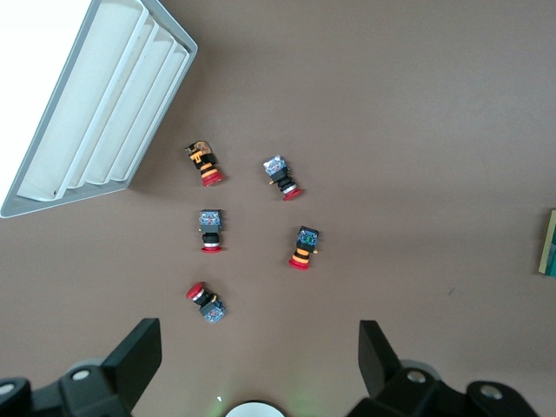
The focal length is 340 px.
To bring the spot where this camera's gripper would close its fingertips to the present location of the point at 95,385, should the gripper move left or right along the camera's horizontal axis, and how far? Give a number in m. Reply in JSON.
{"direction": "left", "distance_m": 0.045}

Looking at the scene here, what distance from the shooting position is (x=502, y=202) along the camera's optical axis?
618 millimetres

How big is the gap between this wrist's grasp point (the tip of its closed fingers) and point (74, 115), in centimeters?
36.2

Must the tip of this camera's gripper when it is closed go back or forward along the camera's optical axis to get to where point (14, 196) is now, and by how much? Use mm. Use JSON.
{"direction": "forward", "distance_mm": 193}

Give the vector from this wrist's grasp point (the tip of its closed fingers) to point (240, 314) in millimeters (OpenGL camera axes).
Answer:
(-70, -140, -504)

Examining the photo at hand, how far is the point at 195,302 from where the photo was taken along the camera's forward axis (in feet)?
2.19

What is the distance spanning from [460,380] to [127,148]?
782 millimetres

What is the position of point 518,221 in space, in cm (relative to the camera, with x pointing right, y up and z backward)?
(44.4, -1.8, -62.4)

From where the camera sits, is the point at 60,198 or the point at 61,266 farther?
the point at 61,266

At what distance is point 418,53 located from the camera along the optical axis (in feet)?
1.88

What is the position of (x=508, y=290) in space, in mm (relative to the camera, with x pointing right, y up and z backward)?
(443, -152, -649)

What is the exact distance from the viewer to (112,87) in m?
0.41

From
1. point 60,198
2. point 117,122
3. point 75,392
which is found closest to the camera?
point 75,392

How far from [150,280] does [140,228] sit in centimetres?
10.4

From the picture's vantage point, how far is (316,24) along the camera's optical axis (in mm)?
568

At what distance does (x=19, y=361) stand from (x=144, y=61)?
671 millimetres

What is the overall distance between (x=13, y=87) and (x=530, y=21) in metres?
0.75

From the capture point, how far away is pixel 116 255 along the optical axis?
651mm

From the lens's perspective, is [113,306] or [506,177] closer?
[506,177]

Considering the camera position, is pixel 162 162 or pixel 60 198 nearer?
pixel 60 198

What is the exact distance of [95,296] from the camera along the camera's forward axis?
668 millimetres

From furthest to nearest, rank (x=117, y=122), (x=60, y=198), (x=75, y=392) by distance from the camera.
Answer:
(x=117, y=122), (x=60, y=198), (x=75, y=392)

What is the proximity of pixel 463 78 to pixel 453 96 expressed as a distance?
0.03 m

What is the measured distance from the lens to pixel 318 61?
579 mm

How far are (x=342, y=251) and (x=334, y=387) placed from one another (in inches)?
11.54

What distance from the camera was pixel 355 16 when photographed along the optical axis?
0.56 meters

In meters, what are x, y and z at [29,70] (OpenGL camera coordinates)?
(-0.247, 0.140, -0.330)
